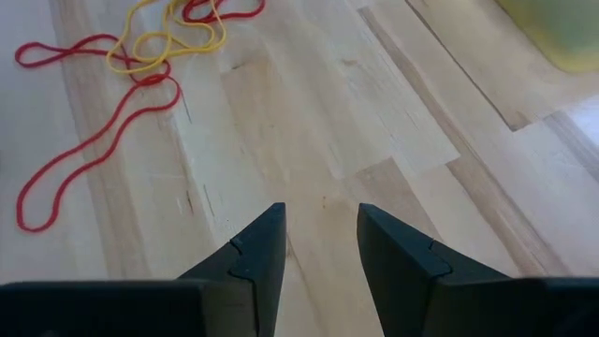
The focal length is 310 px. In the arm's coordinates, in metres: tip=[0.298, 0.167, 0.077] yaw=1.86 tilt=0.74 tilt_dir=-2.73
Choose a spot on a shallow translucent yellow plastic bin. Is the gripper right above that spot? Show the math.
Shallow translucent yellow plastic bin: at (558, 22)
Going straight down, the gripper lands at: (332, 249)
Error right in the picture ≈ 0.192 m
Error up in the picture ≈ 0.179 m
Picture right, in the arm's axes = (cos(yaw), sin(yaw)) = (cos(1.86), sin(1.86)) = (-0.285, 0.958)
Picture up, in the arm's axes = (-sin(yaw), cos(yaw)) = (-0.958, -0.285)
Move = error right × picture right + error up × picture up = 0.192 × (-0.285, 0.958) + 0.179 × (-0.958, -0.285) = (-0.226, 0.133) m
New position = tip + move = (0.298, 0.167) + (-0.226, 0.133) = (0.072, 0.300) m
Distance to move = √((-0.226)² + 0.133²) = 0.262 m
Lined up (within 0.02 m)? 0.262 ≥ 0.02, so no
